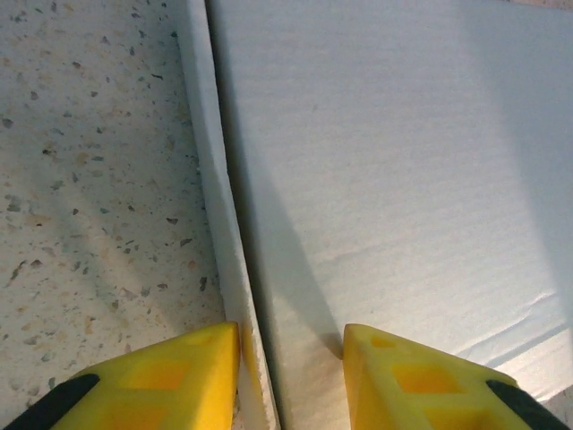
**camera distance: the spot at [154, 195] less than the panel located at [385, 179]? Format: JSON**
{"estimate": true}

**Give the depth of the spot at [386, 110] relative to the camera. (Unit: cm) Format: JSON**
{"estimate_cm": 12.8}

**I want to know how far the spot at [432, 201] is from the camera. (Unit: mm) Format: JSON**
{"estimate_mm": 133}

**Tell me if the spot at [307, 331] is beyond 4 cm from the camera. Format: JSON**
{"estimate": true}

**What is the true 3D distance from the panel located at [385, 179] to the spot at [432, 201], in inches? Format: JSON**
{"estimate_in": 0.9}

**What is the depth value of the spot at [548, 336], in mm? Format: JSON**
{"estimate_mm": 148}

